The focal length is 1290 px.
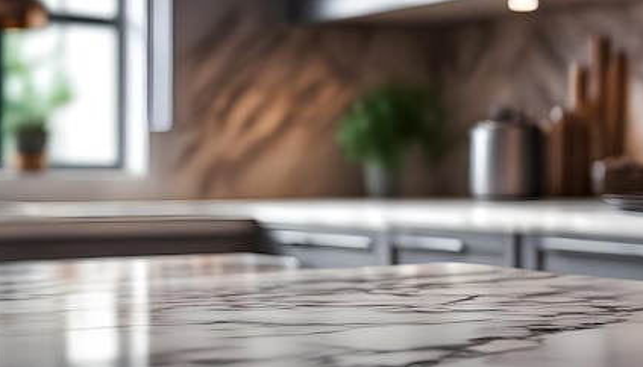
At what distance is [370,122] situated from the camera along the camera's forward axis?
415cm

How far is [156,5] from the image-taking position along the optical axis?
4190 millimetres

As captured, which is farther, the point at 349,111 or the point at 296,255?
the point at 349,111

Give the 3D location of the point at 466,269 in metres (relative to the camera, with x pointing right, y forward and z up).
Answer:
(0.17, 1.48, -0.10)

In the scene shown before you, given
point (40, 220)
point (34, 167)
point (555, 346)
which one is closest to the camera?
point (555, 346)

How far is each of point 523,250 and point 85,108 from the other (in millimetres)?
1921

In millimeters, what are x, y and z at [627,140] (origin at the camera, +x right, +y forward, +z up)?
(903, 3770, 128)

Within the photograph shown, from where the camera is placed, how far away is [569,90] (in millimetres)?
3923

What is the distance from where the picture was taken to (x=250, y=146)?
429 centimetres

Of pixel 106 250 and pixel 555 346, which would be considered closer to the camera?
pixel 555 346

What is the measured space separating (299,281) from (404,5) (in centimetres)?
247

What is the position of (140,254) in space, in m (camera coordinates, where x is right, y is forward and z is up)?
(-0.48, 3.41, -0.19)

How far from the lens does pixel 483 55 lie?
14.1 ft

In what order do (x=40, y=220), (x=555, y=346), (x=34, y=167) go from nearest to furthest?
(x=555, y=346)
(x=40, y=220)
(x=34, y=167)

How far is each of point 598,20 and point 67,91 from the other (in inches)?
67.7

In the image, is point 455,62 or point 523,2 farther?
point 455,62

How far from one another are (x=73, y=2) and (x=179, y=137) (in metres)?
0.59

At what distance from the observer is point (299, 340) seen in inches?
34.8

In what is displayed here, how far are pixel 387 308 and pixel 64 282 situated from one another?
446 mm

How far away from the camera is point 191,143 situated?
13.7 ft

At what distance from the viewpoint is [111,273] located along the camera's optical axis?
1.50 meters

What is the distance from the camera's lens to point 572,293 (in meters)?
1.20

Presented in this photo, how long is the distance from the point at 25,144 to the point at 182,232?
2.57 ft
